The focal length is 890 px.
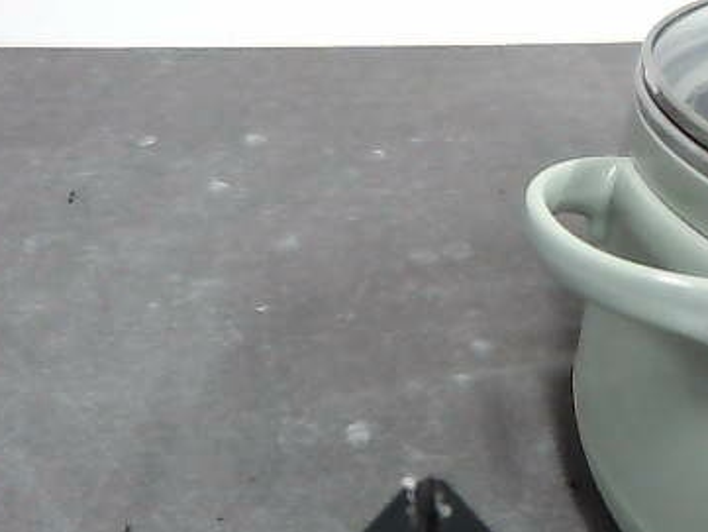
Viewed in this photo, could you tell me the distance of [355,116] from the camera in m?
0.609

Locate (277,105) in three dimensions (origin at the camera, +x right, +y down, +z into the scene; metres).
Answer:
(-0.052, -0.111, 0.634)

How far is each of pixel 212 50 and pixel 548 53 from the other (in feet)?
0.886

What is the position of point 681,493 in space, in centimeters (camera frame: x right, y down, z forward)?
(8.2, 5.7, 21.4)

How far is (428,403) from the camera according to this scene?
34.1 centimetres

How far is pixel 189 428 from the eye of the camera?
332 millimetres

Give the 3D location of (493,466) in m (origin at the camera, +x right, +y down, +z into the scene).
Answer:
(0.049, 0.071, 0.308)

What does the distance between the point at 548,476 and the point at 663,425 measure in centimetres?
9.5

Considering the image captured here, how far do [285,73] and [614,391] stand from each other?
50.0cm

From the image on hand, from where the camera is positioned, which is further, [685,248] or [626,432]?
[626,432]

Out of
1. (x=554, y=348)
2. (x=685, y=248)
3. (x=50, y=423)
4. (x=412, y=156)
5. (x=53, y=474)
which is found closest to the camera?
(x=685, y=248)

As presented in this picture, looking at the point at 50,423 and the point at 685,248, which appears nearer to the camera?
the point at 685,248

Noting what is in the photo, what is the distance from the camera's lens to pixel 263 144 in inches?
22.43

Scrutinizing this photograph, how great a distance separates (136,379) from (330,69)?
397 mm

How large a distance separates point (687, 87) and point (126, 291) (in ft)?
0.864

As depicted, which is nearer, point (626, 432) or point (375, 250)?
point (626, 432)

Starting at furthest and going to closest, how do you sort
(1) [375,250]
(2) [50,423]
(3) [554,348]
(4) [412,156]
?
(4) [412,156], (1) [375,250], (3) [554,348], (2) [50,423]

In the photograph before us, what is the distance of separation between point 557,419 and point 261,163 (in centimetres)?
27.9

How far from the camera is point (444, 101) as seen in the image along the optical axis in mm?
633

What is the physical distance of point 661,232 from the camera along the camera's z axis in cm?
20.4

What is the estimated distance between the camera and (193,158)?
553mm

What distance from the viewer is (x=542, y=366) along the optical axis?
358mm

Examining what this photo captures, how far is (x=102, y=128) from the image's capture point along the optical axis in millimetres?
598
